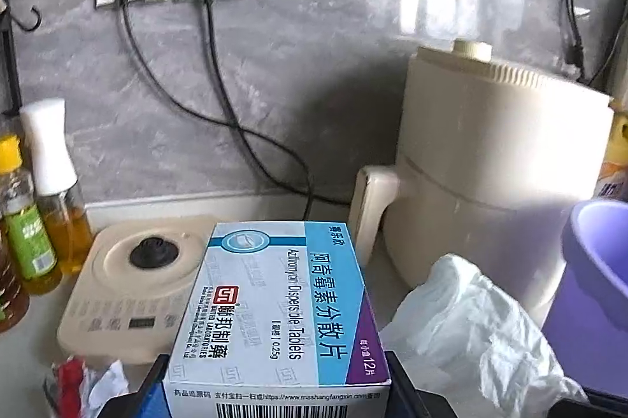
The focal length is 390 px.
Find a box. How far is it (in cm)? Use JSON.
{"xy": [276, 348], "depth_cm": 11.2}
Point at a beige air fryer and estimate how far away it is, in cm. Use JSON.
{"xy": [502, 145], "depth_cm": 26.6}
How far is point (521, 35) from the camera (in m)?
0.404
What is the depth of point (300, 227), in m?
0.177
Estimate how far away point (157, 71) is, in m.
0.398
